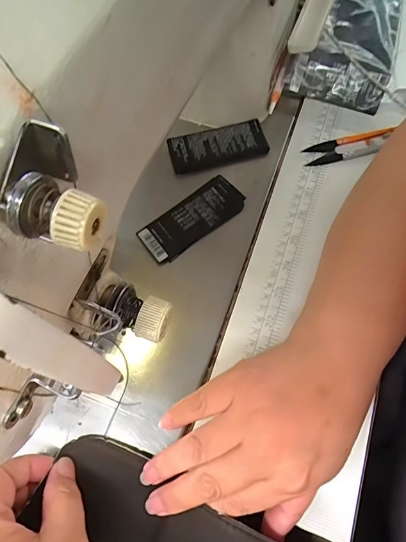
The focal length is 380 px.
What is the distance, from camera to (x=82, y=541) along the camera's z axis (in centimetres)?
20.6

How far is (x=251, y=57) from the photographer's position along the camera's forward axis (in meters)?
0.299

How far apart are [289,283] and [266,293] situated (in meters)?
0.022

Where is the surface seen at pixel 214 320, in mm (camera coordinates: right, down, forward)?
(9, 40, 303)

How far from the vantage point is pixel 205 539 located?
0.738 feet

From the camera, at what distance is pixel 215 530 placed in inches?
8.79

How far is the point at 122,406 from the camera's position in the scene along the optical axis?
0.899ft

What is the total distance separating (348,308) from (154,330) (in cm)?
14.8

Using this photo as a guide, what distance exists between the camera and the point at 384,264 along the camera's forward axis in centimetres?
25.6

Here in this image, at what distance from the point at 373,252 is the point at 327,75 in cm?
20.1

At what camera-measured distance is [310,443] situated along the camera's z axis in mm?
212

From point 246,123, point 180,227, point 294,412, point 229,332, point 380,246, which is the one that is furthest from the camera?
point 246,123

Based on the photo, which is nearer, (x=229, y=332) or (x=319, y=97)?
(x=229, y=332)

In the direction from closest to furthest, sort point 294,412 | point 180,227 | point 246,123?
point 294,412 → point 180,227 → point 246,123

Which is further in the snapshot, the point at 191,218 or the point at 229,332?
the point at 191,218

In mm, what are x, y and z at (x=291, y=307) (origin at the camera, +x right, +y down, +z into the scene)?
(70, 29, 302)

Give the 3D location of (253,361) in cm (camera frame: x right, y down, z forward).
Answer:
(3.1, 5.6, 23.5)

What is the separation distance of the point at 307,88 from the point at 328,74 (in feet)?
0.075

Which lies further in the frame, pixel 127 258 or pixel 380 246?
pixel 127 258

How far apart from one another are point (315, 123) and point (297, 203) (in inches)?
3.55

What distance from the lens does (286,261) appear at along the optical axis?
0.317m

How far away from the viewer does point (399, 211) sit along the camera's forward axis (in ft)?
0.855

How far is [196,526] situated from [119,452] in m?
0.069
